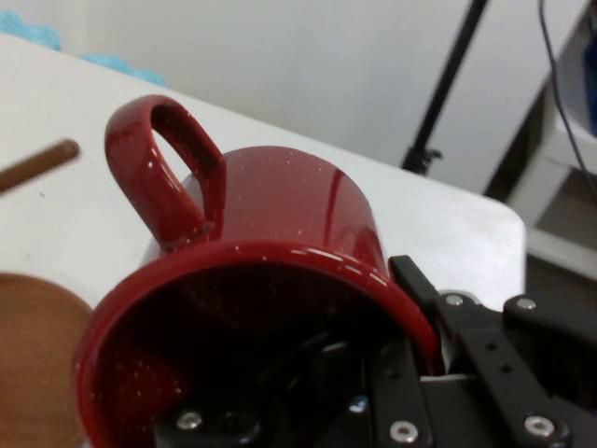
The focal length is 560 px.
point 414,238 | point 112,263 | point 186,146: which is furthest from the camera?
point 414,238

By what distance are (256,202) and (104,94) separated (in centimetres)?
45.4

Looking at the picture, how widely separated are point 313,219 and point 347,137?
897 mm

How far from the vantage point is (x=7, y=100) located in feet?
1.688

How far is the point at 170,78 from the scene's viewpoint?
1032 mm

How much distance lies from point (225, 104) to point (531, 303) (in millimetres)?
943

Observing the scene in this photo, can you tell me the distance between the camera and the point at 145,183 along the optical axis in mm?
131

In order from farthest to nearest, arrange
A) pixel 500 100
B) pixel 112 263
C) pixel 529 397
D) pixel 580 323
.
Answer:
pixel 500 100 > pixel 112 263 > pixel 580 323 > pixel 529 397

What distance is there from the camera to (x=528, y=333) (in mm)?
139

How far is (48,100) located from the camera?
1.726 feet

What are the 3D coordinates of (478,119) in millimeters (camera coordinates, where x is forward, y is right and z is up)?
(929, 295, 169)

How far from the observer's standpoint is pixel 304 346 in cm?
13.2

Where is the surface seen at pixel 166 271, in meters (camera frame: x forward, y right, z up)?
(0.122, -0.028, -0.010)

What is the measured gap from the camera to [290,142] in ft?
1.822

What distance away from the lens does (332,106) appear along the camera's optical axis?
98.6 cm

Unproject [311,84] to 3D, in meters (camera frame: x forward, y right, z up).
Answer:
(0.966, 0.021, 0.238)

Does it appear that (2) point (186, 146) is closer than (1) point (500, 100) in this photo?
Yes

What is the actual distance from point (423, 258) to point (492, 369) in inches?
14.28

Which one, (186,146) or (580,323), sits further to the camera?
(186,146)

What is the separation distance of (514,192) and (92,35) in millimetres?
821

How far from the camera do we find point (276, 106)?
101.2cm

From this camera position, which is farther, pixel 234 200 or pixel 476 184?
pixel 476 184

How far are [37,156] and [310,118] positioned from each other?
2.697ft
